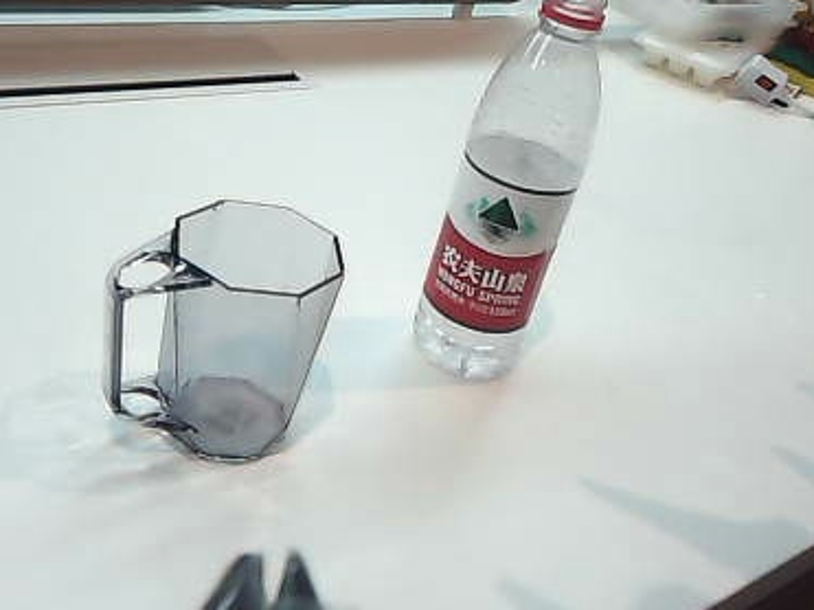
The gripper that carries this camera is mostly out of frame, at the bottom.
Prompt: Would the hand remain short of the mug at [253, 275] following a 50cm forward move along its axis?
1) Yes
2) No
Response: 2)

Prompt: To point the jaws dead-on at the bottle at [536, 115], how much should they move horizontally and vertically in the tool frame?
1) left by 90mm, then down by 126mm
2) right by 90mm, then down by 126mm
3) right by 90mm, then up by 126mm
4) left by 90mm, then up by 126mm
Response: 2)

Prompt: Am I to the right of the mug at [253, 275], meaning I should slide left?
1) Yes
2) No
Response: 1)

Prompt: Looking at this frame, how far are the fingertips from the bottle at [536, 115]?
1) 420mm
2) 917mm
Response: 1)

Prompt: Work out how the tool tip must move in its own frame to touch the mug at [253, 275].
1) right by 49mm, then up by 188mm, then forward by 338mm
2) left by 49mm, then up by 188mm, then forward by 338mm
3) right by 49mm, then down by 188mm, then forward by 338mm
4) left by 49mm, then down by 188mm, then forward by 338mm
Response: 4)

